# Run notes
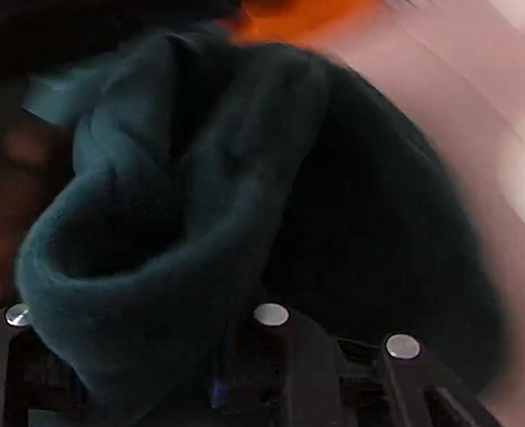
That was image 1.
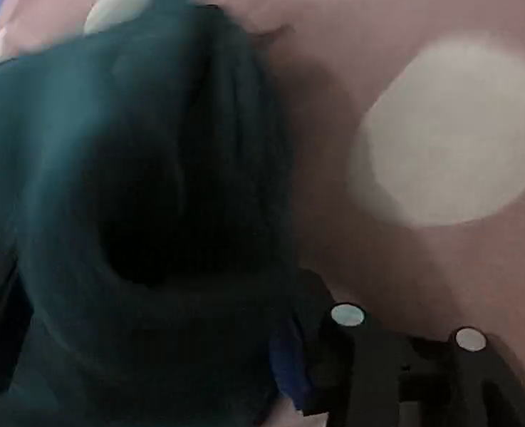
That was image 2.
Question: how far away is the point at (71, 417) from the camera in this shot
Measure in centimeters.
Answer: About 8.8 cm

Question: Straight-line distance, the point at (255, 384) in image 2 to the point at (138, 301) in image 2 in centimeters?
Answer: About 3.5 cm

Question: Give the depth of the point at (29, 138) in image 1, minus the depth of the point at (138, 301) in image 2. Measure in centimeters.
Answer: 3.9 cm

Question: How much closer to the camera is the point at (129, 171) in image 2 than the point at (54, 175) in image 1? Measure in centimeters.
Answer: 4.2 cm

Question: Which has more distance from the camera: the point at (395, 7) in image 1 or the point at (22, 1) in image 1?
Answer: The point at (395, 7) in image 1

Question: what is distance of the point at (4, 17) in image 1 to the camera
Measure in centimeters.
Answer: About 7.7 cm

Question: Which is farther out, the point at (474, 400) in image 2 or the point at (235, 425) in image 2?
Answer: The point at (235, 425) in image 2

